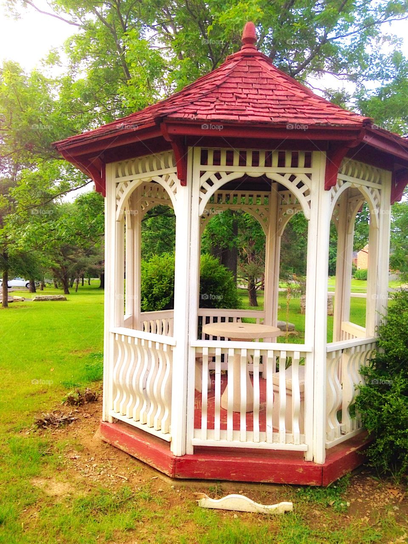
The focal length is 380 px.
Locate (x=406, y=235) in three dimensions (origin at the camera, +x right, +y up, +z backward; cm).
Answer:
(550, 99, -1029)

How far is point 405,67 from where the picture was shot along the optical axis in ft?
30.1

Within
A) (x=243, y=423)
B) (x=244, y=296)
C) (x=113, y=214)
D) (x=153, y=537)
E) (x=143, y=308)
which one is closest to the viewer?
(x=153, y=537)

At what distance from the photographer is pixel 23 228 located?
959 centimetres

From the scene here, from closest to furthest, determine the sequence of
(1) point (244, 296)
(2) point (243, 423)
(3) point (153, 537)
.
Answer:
(3) point (153, 537) → (2) point (243, 423) → (1) point (244, 296)

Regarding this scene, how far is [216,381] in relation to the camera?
3709 mm

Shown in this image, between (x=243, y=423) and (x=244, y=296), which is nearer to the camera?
(x=243, y=423)

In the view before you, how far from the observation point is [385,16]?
9.30 meters

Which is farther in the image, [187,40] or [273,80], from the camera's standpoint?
[187,40]

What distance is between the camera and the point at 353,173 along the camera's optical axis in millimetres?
4055

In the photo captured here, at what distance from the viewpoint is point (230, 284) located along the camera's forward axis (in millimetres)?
8633

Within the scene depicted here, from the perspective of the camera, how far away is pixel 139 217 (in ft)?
18.2

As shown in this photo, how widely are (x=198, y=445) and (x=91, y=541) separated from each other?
3.94ft

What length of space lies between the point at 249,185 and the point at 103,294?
90.3 feet

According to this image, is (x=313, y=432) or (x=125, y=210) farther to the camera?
(x=125, y=210)

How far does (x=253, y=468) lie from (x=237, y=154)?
3.03m

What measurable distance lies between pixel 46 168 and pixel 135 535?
9009mm

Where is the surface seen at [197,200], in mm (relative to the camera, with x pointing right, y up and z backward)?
(-60, 701, -3707)

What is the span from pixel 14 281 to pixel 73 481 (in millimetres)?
46504

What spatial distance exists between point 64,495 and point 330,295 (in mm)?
17769

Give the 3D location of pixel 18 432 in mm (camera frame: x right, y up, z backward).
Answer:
(-2406, -2075, -4914)

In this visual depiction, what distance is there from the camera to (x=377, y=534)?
3043mm

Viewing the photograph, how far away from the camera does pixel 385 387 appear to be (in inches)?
158
